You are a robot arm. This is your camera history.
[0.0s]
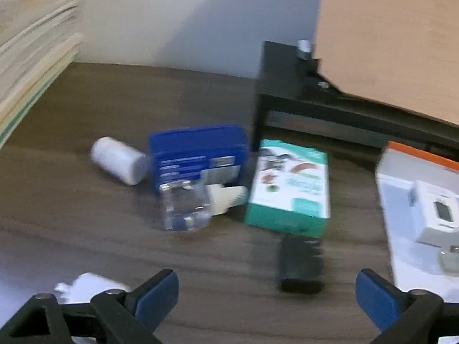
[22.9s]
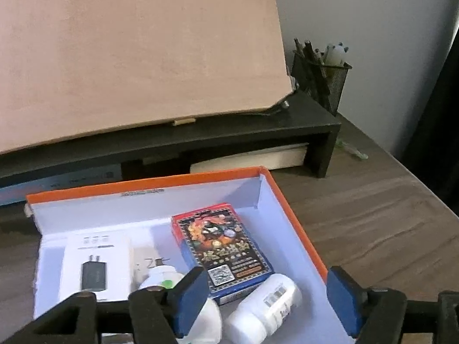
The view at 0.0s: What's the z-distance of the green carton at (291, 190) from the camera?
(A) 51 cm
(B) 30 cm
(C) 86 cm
(B) 30 cm
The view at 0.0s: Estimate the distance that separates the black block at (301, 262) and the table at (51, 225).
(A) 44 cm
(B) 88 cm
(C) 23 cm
(C) 23 cm
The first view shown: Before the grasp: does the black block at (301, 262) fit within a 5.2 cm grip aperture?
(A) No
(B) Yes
(B) Yes
